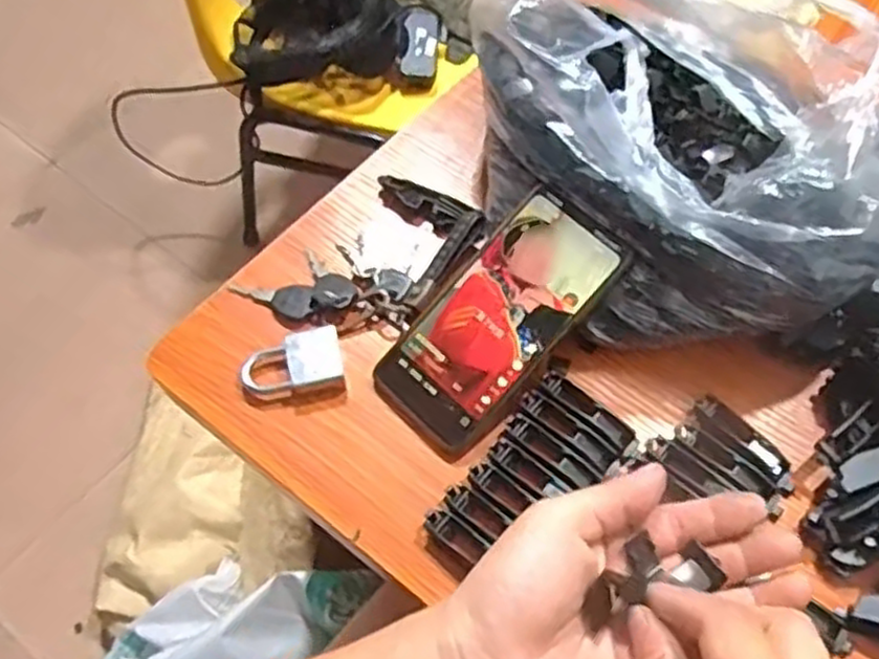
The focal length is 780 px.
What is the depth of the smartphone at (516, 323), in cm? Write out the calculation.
Edges: (591, 221), (414, 428)
Real size across the view ≈ 16.8 cm
Size in the image = sqrt((591 - 414)^2 + (428 - 221)^2) = 272 px
Distance from the camera = focal length * real size / size in the image = 780 * 16.8 / 272 = 48.2 cm
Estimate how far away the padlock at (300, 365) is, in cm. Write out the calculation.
Edges: (237, 379), (342, 353)
Real size across the view ≈ 6.7 cm
Size in the image = sqrt((342 - 237)^2 + (379 - 353)^2) = 108 px
Distance from the camera = focal length * real size / size in the image = 780 * 6.7 / 108 = 48.4 cm
